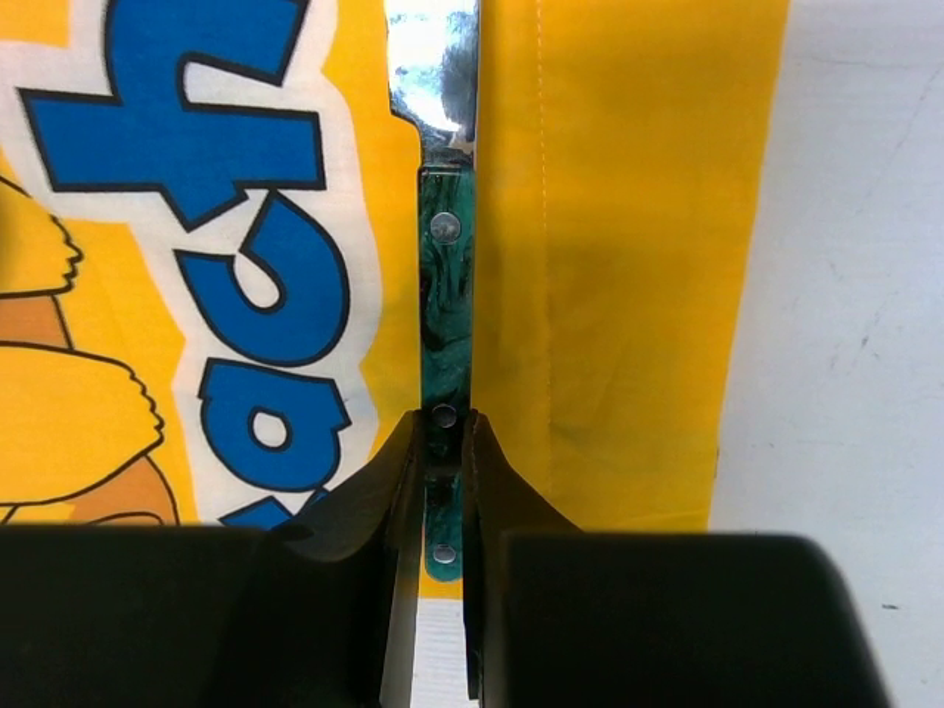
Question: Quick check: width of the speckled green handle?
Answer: 0.4 inches

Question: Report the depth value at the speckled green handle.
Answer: 4.6 inches

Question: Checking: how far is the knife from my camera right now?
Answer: 4.2 inches

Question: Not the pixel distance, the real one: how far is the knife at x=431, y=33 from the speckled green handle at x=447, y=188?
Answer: 1.1 inches

